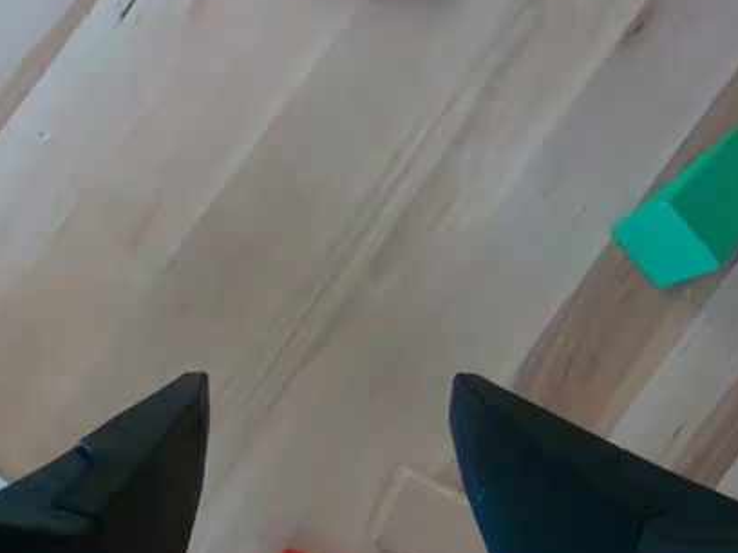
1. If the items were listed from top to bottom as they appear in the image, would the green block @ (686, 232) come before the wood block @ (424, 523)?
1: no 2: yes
2
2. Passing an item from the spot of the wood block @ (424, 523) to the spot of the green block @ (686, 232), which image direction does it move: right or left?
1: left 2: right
2
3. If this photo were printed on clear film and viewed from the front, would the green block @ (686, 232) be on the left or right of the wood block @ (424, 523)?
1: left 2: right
2
